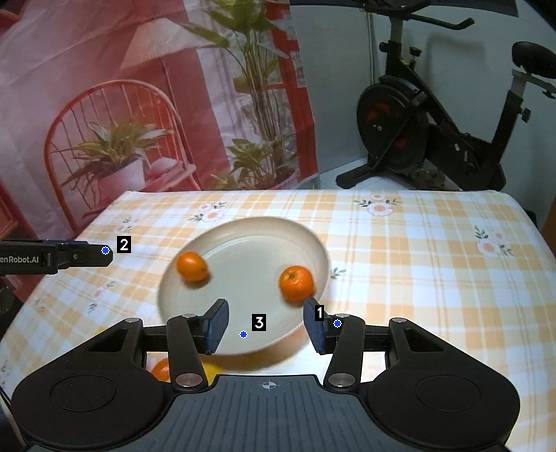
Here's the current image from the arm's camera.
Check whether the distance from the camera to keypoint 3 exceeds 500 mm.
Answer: no
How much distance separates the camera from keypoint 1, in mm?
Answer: 100 mm
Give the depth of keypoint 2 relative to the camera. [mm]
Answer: 193 mm
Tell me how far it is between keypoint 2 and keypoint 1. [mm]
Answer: 194 mm
